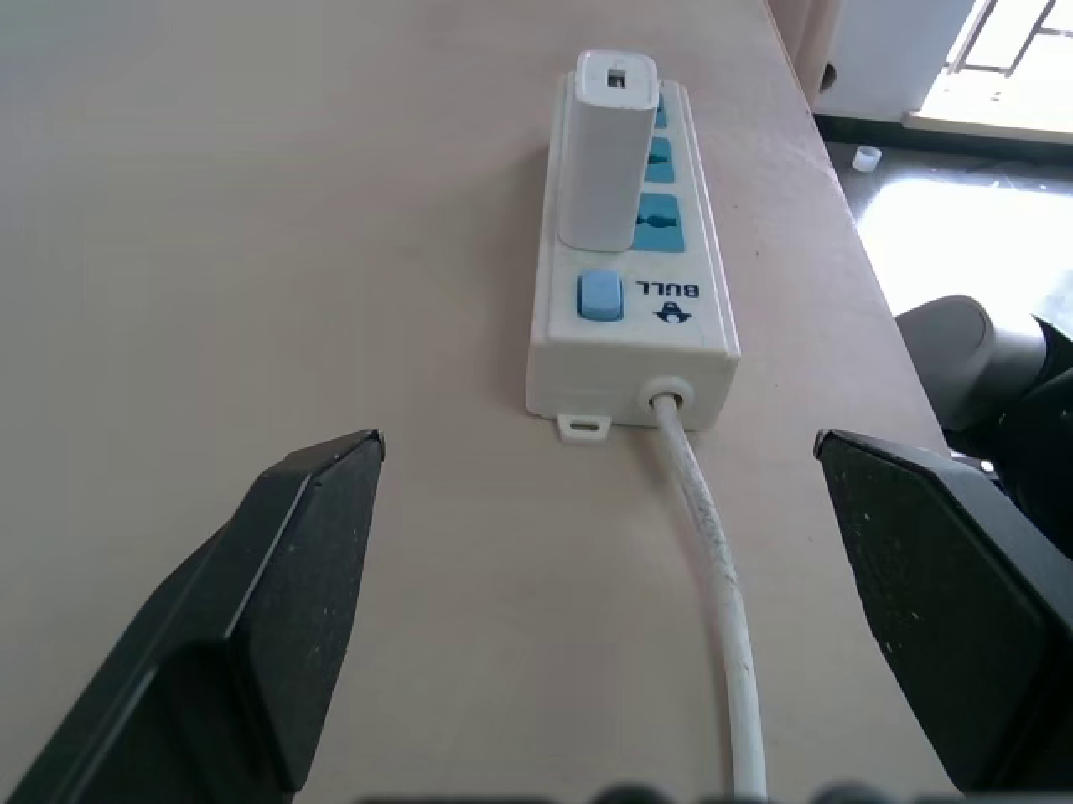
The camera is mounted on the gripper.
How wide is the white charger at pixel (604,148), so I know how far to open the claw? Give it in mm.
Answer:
23 mm
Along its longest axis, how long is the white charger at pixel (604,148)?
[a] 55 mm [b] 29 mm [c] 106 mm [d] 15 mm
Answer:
[a]
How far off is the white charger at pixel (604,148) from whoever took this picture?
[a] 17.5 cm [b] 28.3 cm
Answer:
[a]
